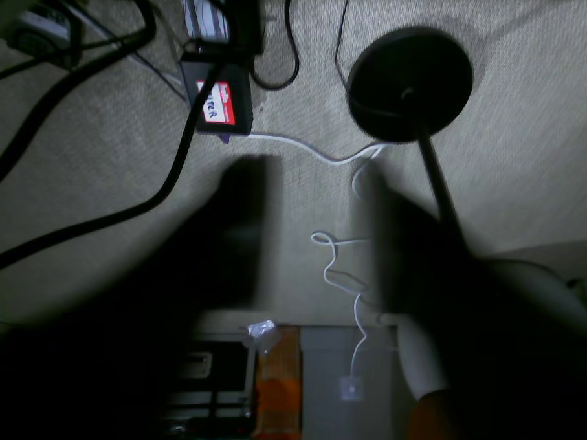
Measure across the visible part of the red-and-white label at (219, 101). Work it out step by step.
True size ≈ 6.6 cm
Edge pixels: (219, 81), (219, 122)
Size in the image = 122 − 81 = 41 px
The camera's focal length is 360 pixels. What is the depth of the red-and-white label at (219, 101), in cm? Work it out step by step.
Depth = focal length × true size / size in the image = 360 × 6.6 / 41 = 58.0 cm
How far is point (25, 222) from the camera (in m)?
0.942
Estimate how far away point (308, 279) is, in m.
1.201
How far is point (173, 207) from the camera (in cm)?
89.9
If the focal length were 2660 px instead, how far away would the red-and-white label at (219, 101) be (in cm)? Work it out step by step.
Depth = focal length × true size / size in the image = 2660 × 6.6 / 41 = 428.2 cm
